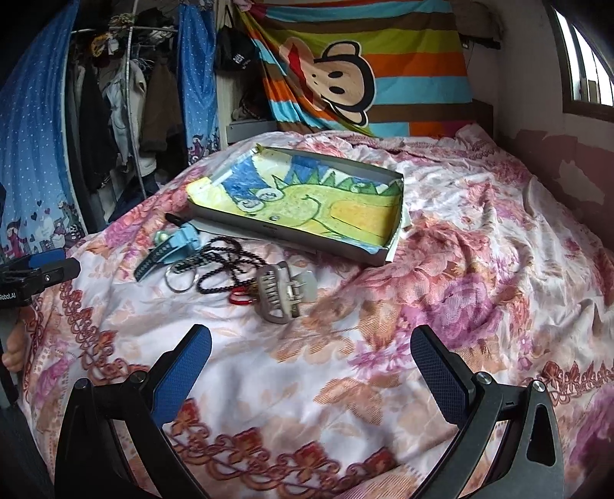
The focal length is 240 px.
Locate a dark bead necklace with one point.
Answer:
(226, 265)

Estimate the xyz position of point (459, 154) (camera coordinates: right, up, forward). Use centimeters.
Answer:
(86.4, 59.8, 105.4)

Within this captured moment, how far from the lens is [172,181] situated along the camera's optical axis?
0.56m

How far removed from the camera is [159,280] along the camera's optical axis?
26.7 cm

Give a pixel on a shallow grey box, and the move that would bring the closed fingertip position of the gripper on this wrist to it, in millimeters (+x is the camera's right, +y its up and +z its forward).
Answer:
[292,232], offset (-23, 72, 190)

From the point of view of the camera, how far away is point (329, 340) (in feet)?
0.60

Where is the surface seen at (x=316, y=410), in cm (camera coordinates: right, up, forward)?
(0.6, -11.6, 15.4)

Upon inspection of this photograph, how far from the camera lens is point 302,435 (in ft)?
0.45

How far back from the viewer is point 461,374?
0.208ft

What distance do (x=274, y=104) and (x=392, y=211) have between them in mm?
1179

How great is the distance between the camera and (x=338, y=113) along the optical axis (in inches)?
52.73

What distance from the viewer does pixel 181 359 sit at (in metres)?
0.08

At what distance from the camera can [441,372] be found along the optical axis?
7.3cm

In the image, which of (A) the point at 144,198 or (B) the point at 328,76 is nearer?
(A) the point at 144,198

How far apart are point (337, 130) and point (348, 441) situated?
1538mm

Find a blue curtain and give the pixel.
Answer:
(35,134)

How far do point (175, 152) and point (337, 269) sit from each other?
1.30m

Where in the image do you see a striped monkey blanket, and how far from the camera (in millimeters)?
(365, 69), 1193 millimeters

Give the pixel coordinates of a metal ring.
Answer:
[180, 278]

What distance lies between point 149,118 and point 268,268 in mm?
1103

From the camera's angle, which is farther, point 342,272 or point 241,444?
point 342,272

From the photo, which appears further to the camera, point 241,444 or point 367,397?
point 367,397

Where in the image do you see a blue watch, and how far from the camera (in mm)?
[169,250], 268 mm
